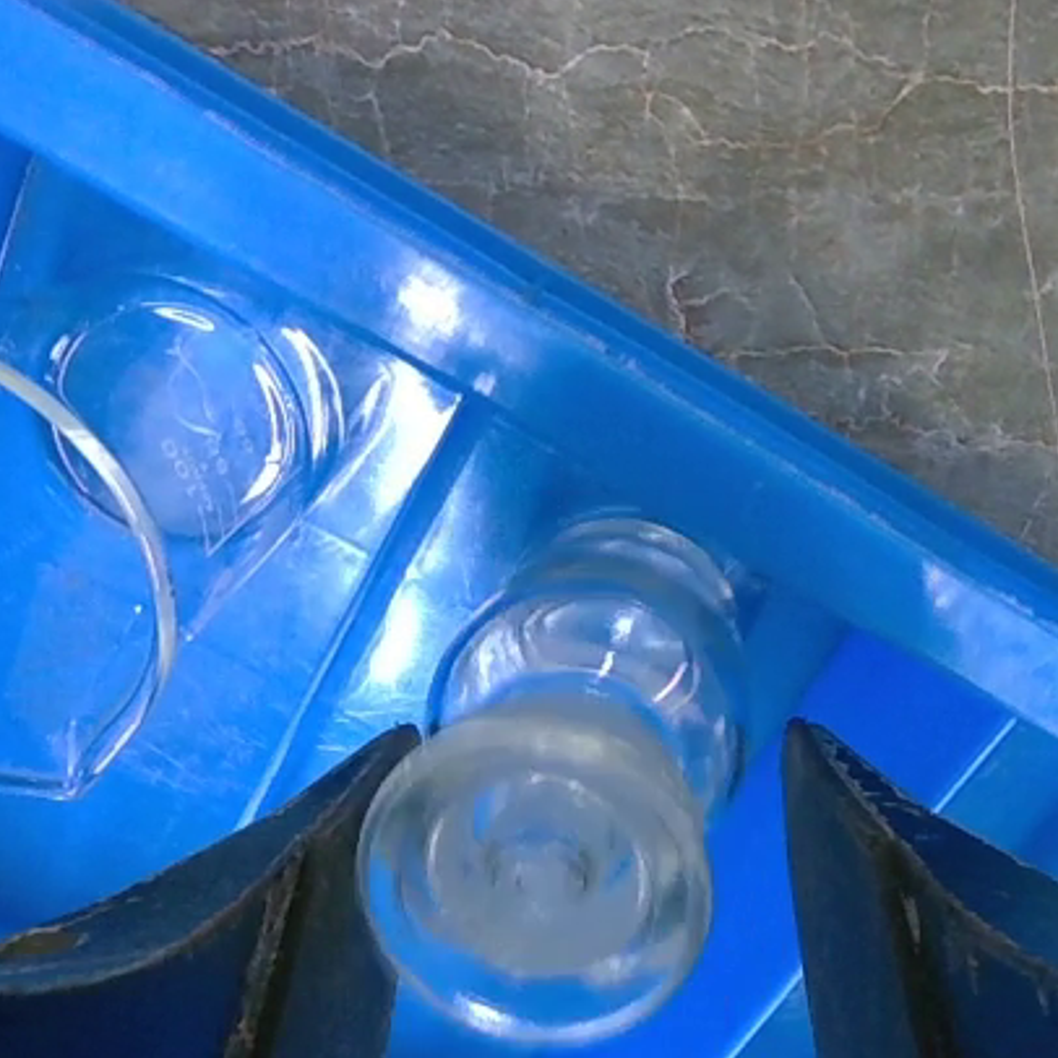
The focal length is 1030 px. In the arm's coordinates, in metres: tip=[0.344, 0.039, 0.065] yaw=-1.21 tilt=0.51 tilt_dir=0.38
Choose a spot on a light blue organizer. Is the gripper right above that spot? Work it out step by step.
Light blue organizer: pixel (97, 131)
Spot straight below the gripper: (602, 751)
Error right in the image ~ -0.042 m
Error up in the image ~ 0.080 m
Image right, in the arm's axes = (cos(yaw), sin(yaw)) = (cos(-1.21), sin(-1.21)) = (0.353, -0.936)
Image up, in the arm's axes = (-sin(yaw), cos(yaw)) = (0.936, 0.353)
Move = error right * image right + error up * image up = -0.042 * (0.353, -0.936) + 0.080 * (0.936, 0.353) = (0.060, 0.068) m
Target = tip + move = (0.344, 0.039) + (0.060, 0.068) = (0.404, 0.107) m
Distance to move = sqrt(0.060**2 + 0.068**2) = 0.091 m
Lined up (within 0.02 m)? 0.091 >= 0.02, so no
